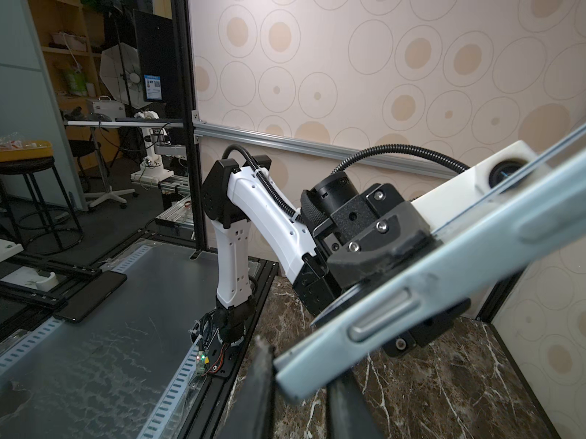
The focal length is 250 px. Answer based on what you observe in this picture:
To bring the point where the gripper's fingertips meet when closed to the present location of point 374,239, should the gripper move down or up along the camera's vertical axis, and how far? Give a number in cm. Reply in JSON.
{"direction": "up", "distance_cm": 3.8}

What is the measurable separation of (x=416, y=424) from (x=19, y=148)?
2.616 m

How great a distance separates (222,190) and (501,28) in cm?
67.5

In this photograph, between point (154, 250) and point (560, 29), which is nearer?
point (560, 29)

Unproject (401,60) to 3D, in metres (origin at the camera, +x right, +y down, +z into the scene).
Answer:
(0.262, -0.356, 0.580)

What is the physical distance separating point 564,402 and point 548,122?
24.08 inches

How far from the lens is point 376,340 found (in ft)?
0.217

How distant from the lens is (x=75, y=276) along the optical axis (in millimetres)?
760

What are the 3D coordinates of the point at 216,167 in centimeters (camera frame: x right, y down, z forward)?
(-11.0, -7.0, 35.8)

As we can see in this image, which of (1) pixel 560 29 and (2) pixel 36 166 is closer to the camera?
(1) pixel 560 29

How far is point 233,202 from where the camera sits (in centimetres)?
37.0

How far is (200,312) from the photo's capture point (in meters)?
0.702

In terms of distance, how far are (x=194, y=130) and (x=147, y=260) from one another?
447mm

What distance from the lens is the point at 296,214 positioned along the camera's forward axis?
323 mm

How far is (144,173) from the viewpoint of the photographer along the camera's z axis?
4.428 feet

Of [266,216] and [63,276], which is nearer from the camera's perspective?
[266,216]

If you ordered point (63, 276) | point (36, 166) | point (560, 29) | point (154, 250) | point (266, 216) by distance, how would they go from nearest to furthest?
point (266, 216), point (560, 29), point (63, 276), point (154, 250), point (36, 166)

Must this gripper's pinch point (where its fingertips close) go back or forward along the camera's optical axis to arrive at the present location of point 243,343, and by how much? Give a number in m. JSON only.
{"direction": "forward", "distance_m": 0.536}

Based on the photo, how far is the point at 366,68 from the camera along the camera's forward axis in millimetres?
601

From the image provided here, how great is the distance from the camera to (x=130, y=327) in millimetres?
641

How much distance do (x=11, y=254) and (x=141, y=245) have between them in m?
0.337

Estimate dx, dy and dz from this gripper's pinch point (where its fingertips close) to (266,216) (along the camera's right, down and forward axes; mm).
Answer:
(-38, -55, 238)

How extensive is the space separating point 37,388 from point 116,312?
0.188 metres

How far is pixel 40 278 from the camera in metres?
0.738

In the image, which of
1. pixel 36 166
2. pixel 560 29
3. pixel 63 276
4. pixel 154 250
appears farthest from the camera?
pixel 36 166

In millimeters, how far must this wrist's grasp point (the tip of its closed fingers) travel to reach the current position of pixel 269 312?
668

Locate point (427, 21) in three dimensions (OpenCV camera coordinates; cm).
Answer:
(30.3, -41.4, 53.9)
